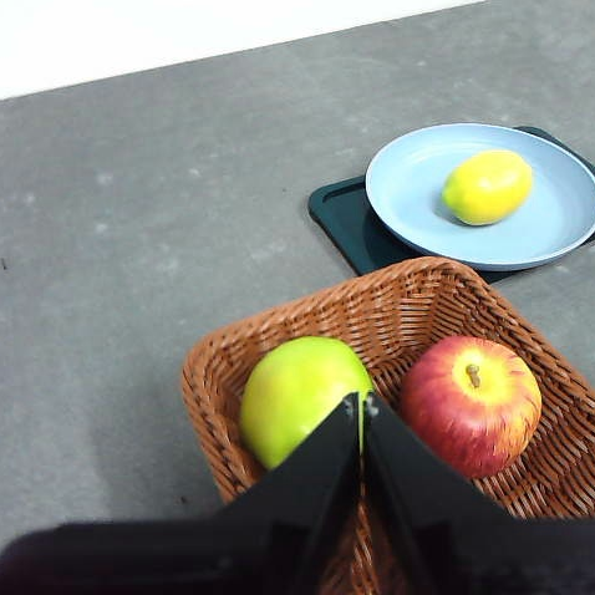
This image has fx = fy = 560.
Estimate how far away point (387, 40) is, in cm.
76.4
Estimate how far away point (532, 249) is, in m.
0.477
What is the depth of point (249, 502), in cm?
8.3
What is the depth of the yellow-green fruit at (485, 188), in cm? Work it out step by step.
True size ~ 7.3 cm
Endpoints: (457, 217), (519, 155)
Size in pixels = sqrt((519 - 457)**2 + (217 - 155)**2) = 88 px
Depth = focal length * true size / size in pixels = 560 * 7.3 / 88 = 46.5 cm
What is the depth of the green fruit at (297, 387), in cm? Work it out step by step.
True size ~ 7.3 cm
Endpoints: (241, 433), (349, 347)
Size in pixels = sqrt((349 - 241)**2 + (433 - 347)**2) = 138 px
Depth = focal length * true size / size in pixels = 560 * 7.3 / 138 = 29.6 cm
